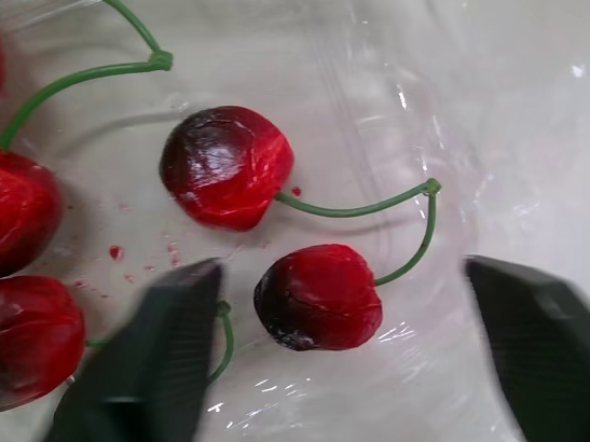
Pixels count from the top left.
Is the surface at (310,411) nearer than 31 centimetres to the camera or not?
yes
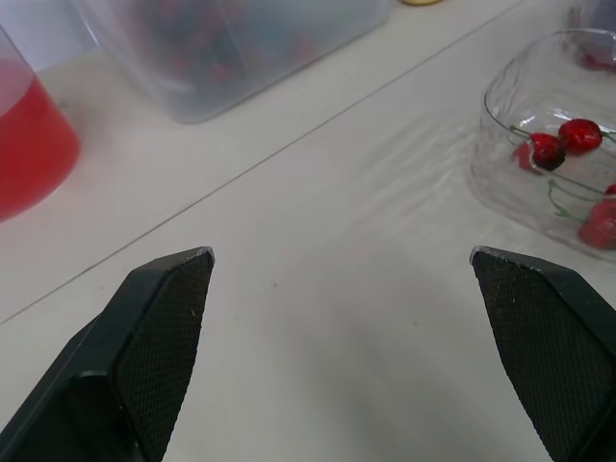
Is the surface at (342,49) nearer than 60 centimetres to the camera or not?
yes
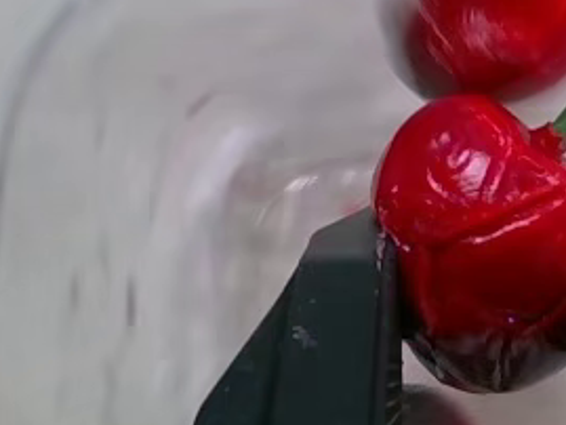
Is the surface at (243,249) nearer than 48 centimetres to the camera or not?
yes
